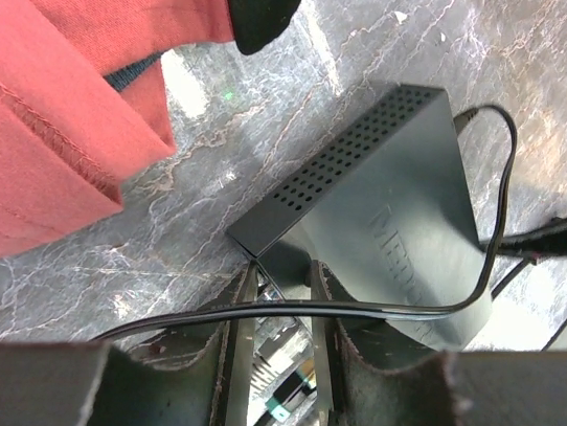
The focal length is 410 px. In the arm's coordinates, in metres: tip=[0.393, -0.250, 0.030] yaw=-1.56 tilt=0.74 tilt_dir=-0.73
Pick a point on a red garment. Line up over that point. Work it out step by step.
Red garment: at (45, 141)
Going straight down, the gripper lands at: (282, 270)
Error right in the picture: about -0.066 m
Error up in the picture: about 0.055 m
Picture right, in the arm's axes = (cos(yaw), sin(yaw)) = (cos(-1.56), sin(-1.56)) = (0.011, -1.000)
Picture up, in the arm's axes = (-sin(yaw), cos(yaw)) = (1.000, 0.011)
Move = error right * picture right + error up * picture up = -0.066 * (0.011, -1.000) + 0.055 * (1.000, 0.011) = (0.054, 0.067) m
Target = tip + move = (0.393, -0.250) + (0.054, 0.067) = (0.447, -0.183) m
Distance to move = sqrt(0.054^2 + 0.067^2) = 0.086 m
Lined up already (within 0.02 m)? 0.086 >= 0.02, so no
